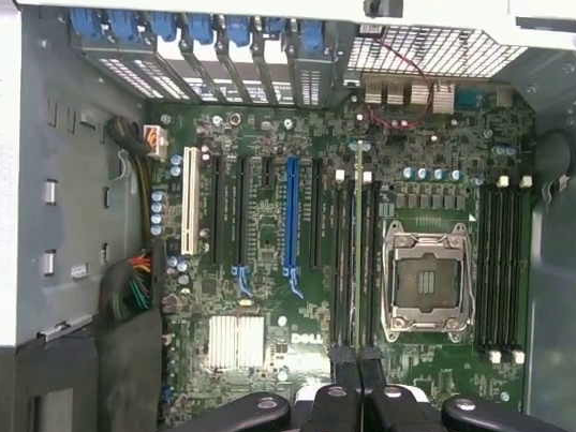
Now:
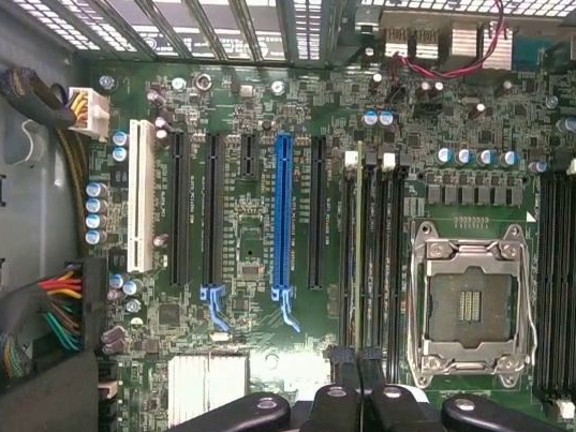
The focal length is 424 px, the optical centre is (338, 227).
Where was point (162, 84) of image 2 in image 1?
[205, 120]
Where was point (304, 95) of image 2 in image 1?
[307, 129]
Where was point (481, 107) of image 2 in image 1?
[434, 138]
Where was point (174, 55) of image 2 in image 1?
[214, 100]
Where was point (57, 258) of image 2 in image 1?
[132, 245]
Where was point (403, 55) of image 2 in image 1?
[378, 101]
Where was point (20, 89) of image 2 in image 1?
[122, 131]
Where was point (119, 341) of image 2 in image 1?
[173, 305]
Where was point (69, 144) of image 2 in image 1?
[141, 164]
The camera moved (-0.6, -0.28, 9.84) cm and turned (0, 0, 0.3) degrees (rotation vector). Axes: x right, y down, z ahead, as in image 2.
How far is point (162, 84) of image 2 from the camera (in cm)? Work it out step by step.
Same point in image 1: (205, 120)
Lens distortion: small
Without the rotation = (205, 120) rotated by (0, 0, -0.3) degrees = (204, 121)
Disparity in x = 204 - 162 = 42 px
Pixels from centre = 204 - 338 = -134 px
Depth = (focal length * move right - pixels from centre * move ahead) / disparity = (424 * (-0.6) - (-134) * 9.84) / 42 = (-254.4 - (-1318.56)) / 42 = 1064.16 / 42 = 25.3 cm
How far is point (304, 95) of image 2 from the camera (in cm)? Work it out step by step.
Same point in image 1: (307, 129)
Lens distortion: small
Without the rotation = (307, 129) rotated by (0, 0, -0.3) degrees = (306, 129)
Disparity in y = 129 - 95 = 34 px
Pixels from centre = 129 - 227 = -98 px
Depth = (focal length * move down - pixels from centre * move ahead) / disparity = (424 * (-0.28) - (-98) * 9.84) / 34 = (-118.72 - (-964.32)) / 34 = 845.6 / 34 = 24.9 cm
